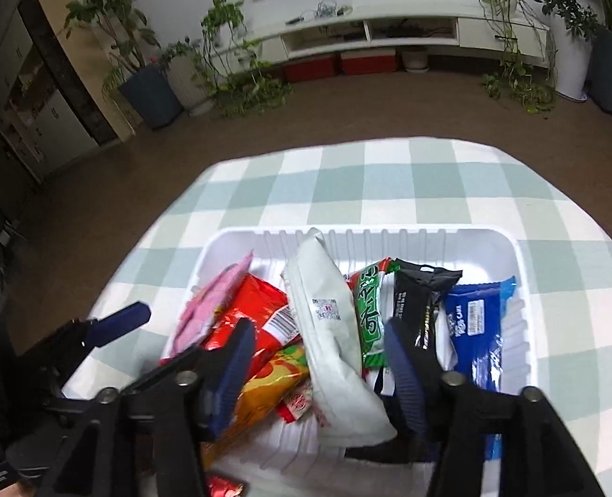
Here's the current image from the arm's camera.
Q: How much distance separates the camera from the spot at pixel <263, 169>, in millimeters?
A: The camera is 362 mm from the spot at pixel <263, 169>.
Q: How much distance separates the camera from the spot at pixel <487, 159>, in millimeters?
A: The camera is 268 mm from the spot at pixel <487, 159>.
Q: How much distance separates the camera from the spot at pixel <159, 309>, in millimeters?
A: The camera is 275 mm from the spot at pixel <159, 309>.
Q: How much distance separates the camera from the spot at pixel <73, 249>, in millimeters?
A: The camera is 1500 mm from the spot at pixel <73, 249>.
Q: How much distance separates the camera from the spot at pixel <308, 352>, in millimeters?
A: The camera is 158 mm from the spot at pixel <308, 352>.
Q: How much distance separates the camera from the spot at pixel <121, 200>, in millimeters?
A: The camera is 1559 mm from the spot at pixel <121, 200>.
